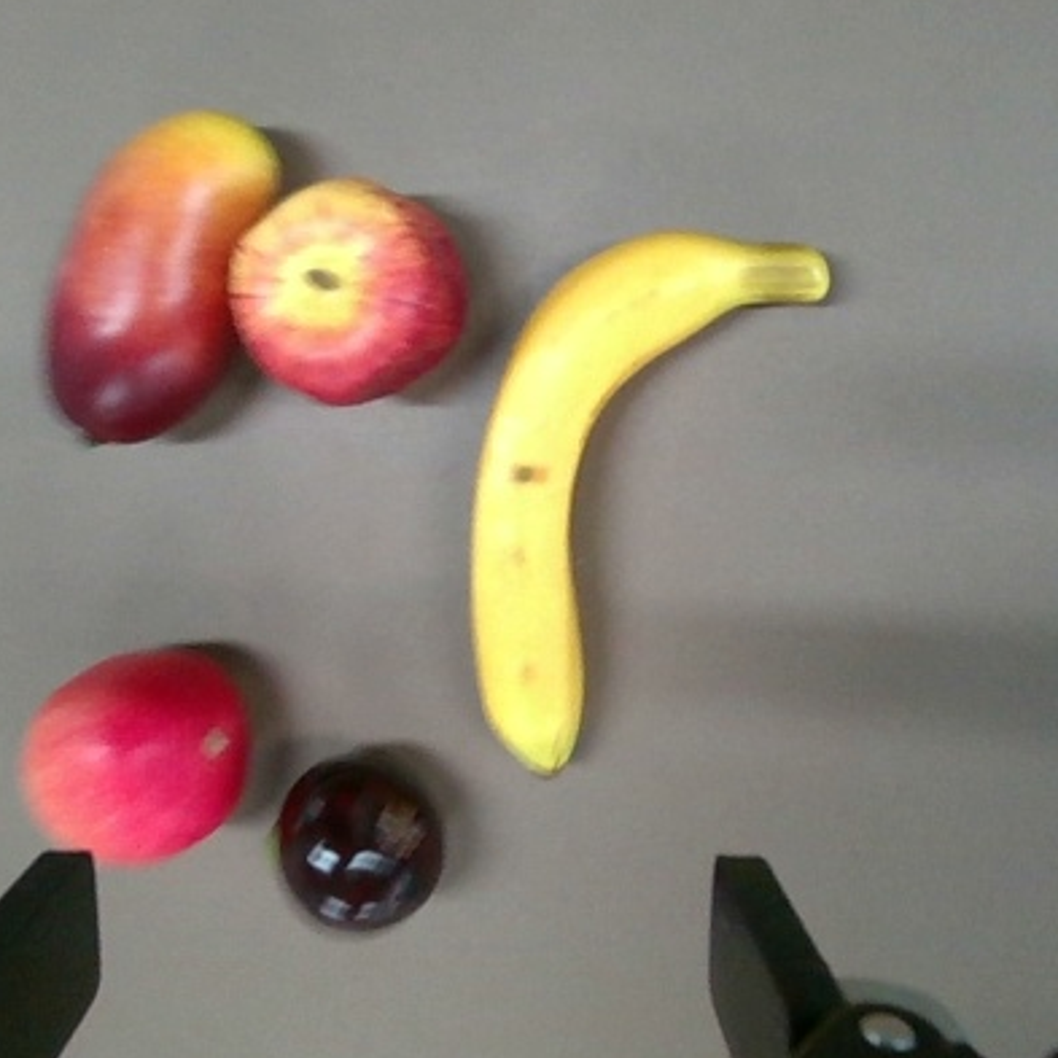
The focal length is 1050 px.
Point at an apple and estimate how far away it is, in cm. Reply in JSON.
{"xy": [348, 275], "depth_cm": 30.9}
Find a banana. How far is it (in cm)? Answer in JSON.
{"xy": [631, 302], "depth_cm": 31.6}
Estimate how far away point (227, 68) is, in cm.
37.6
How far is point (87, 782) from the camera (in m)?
0.356
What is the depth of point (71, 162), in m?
0.397
